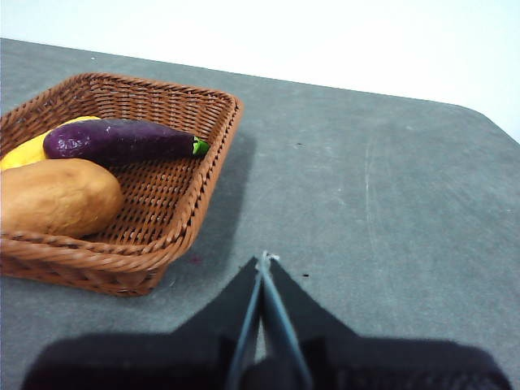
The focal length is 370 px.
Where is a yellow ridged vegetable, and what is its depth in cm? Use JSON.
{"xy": [29, 152], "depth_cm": 26.9}
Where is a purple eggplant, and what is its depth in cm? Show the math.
Pixel: (109, 142)
Endpoints: (125, 119), (125, 163)
Span in the image = 163 - 119 = 44 px
Physical span ≈ 3.7 cm
Depth = focal length × physical span / span in the image = 370 × 3.7 / 44 = 31.1 cm
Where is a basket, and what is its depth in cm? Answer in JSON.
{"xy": [123, 260], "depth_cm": 19.7}
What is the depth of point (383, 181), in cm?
43.5
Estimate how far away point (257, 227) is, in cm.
33.1
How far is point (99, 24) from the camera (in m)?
0.665
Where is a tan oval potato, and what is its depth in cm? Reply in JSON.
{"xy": [67, 197], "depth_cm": 23.1}
